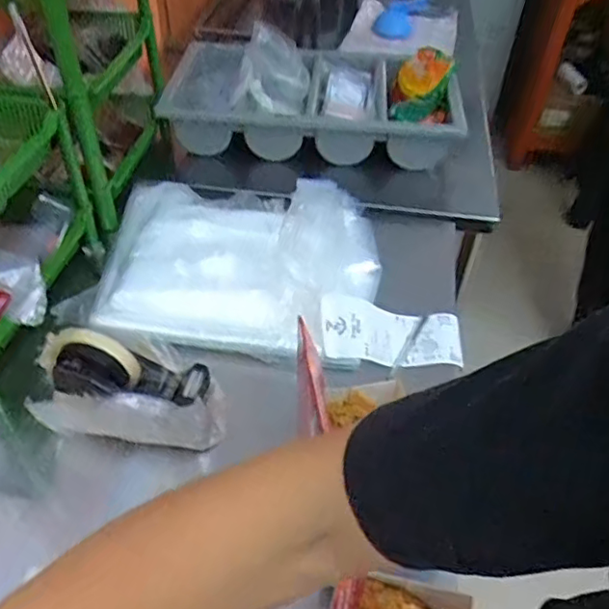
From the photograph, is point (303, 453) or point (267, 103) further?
point (267, 103)

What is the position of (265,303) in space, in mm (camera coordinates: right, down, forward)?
(-47, -2, 726)

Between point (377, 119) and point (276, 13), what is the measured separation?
2.414ft

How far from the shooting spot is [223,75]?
39.78 inches

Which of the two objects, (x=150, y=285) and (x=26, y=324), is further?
(x=150, y=285)

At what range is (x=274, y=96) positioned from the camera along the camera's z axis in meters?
1.03

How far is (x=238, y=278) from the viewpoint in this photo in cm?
74.6

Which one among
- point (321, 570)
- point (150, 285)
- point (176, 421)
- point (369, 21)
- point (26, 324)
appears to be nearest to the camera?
point (321, 570)

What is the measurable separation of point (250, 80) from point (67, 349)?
0.62 metres

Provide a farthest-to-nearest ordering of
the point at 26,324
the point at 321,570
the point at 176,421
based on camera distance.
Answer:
the point at 26,324, the point at 176,421, the point at 321,570

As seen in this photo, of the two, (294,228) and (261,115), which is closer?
(294,228)

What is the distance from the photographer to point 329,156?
39.89 inches

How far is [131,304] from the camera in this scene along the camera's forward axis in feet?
2.41

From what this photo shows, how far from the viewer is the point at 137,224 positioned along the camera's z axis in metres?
0.86

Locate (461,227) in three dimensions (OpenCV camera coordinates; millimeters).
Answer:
(239, -117, 922)

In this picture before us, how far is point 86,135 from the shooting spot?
2.585 feet

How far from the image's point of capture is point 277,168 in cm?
100.9

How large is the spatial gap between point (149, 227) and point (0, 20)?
29.9cm

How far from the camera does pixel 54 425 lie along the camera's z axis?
608 millimetres

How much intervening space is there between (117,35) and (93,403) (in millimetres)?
613

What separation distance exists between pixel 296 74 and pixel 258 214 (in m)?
0.31

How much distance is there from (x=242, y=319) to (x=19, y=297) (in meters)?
0.26

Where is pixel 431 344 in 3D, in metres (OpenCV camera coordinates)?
(0.154, 0.049, 0.735)
